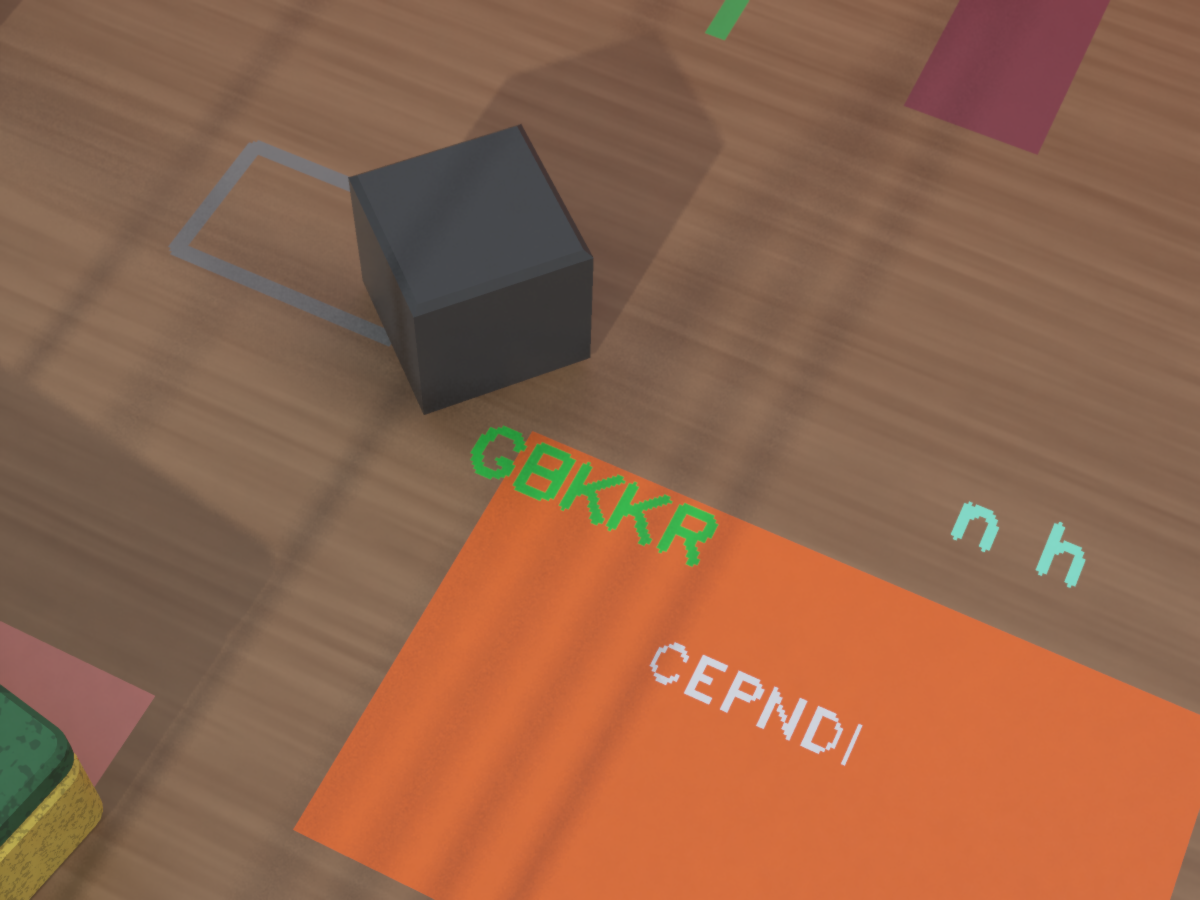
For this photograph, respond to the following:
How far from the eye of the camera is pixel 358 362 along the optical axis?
0.947ft

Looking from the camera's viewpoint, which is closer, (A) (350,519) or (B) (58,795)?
(B) (58,795)

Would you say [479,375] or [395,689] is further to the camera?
[479,375]

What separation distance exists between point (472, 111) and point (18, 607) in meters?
0.114

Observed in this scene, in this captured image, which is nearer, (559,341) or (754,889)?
(754,889)

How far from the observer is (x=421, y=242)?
266 millimetres

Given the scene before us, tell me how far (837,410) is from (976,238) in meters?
0.043

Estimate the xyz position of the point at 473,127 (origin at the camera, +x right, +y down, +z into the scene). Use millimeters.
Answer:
(-22, -55, 315)

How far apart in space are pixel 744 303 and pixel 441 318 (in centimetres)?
5.7

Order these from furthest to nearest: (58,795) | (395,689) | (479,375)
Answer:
1. (479,375)
2. (395,689)
3. (58,795)

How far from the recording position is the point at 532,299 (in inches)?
10.60

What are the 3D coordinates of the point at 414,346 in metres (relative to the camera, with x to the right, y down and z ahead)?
(-0.027, -0.015, 0.269)

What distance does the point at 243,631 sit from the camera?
0.264m

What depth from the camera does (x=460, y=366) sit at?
0.276 m

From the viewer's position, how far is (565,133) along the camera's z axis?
31.5 centimetres

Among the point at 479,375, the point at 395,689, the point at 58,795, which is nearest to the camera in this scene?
the point at 58,795

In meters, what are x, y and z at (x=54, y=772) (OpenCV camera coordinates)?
(-0.067, 0.040, 0.228)

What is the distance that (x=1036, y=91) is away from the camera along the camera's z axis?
0.322 metres

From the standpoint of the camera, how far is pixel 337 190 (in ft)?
1.007

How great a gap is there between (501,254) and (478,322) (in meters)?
0.011

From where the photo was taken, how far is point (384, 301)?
0.923 ft

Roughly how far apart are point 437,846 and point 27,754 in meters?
0.055
